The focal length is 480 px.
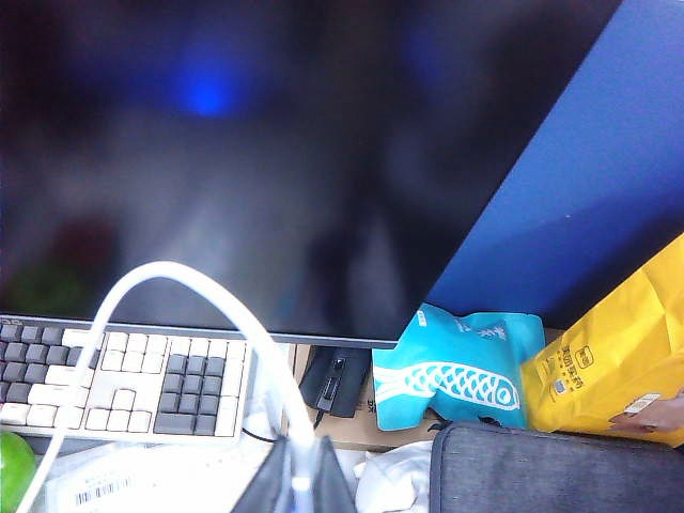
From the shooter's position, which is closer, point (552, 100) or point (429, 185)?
point (552, 100)

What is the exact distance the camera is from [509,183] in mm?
439

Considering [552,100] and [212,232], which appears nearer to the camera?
[552,100]

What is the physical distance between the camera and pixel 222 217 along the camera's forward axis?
277 mm

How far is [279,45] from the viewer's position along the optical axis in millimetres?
191

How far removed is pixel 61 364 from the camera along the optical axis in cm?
48.3

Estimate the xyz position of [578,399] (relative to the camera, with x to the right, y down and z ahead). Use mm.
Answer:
(226, 141, 478)

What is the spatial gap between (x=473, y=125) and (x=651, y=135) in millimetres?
250

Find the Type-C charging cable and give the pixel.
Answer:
(183, 280)

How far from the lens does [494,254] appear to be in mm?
528

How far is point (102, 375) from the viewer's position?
48.7 cm

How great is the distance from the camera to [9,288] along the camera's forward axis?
1.087 feet

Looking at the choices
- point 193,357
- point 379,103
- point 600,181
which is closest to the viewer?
point 379,103

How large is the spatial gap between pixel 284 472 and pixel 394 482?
416mm

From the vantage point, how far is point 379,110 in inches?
8.61

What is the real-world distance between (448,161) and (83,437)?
0.43 metres

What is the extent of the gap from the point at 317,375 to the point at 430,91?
37.4 cm

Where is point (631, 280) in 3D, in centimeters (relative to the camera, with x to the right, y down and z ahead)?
(26.1, 2.4, 45.1)
